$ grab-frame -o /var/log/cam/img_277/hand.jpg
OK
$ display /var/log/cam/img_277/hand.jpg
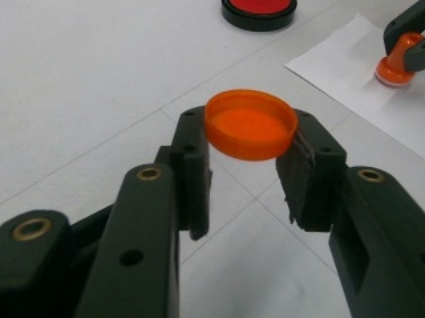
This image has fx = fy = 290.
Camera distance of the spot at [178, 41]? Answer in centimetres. 24.4 cm.
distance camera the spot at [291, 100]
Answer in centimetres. 20.6 cm.
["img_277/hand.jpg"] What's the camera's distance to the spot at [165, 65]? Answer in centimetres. 22.8 cm.
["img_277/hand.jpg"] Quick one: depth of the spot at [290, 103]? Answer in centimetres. 20.5 cm.
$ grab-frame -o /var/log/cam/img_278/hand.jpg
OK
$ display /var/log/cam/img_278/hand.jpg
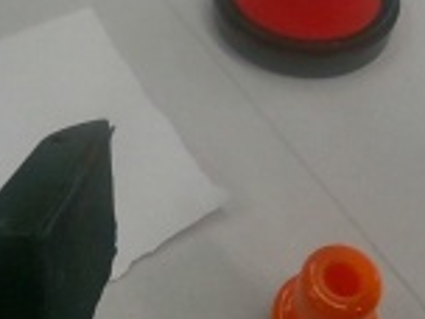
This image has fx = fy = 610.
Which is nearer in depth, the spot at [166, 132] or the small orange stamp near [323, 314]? The small orange stamp near [323, 314].
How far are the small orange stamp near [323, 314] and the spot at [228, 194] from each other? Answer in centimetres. 6.3 cm.
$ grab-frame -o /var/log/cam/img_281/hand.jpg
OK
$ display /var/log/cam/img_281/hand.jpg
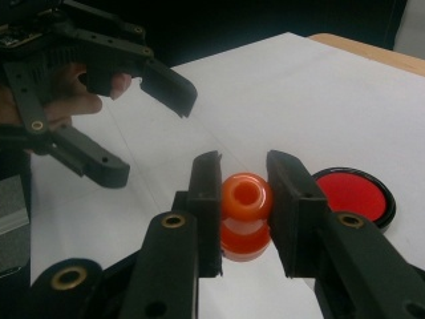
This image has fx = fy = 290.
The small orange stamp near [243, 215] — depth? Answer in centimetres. 9.1 cm.
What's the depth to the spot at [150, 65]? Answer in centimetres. 18.5 cm.
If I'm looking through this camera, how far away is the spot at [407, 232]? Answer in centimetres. 21.0 cm.
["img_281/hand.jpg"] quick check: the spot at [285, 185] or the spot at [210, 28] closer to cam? The spot at [285, 185].
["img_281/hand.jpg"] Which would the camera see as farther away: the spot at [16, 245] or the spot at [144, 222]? The spot at [16, 245].
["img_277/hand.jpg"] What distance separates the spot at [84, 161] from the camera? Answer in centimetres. 17.8 cm.
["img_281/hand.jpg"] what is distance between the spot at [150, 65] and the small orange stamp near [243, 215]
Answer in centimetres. 13.2 cm.
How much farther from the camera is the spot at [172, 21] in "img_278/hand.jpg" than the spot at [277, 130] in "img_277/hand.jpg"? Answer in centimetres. 13.0 cm.
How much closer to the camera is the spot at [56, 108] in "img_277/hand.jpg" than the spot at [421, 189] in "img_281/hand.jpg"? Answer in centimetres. 3.5 cm.
